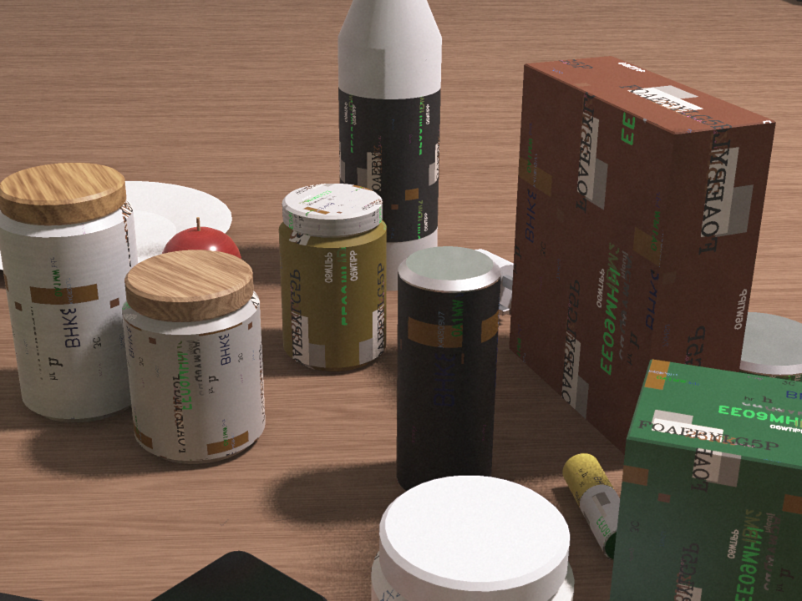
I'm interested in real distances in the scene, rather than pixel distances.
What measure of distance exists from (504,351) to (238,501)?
0.242 meters

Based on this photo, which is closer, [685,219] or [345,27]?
[685,219]

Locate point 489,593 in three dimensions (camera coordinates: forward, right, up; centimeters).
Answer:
(35.5, 2.7, -9.0)

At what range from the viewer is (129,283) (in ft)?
2.085

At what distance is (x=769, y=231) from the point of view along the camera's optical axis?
100.8 centimetres

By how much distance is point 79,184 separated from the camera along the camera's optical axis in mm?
670

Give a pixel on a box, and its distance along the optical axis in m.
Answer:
(631, 230), 0.632 m

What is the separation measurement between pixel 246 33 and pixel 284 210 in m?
1.068

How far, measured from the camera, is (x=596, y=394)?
696 millimetres

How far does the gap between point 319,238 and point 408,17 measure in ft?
0.623

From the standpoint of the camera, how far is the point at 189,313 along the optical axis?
0.622 metres

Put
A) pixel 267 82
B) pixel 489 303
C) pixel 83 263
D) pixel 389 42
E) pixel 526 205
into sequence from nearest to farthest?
pixel 489 303 → pixel 83 263 → pixel 526 205 → pixel 389 42 → pixel 267 82

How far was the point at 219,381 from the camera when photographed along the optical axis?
0.641m

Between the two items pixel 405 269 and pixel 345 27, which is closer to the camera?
pixel 405 269

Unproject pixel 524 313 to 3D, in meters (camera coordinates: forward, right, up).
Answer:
(0.769, 0.082, -0.009)

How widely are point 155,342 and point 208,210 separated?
39.6 centimetres

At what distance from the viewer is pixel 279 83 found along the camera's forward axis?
57.65 inches

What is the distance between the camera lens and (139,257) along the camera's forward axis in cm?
92.7
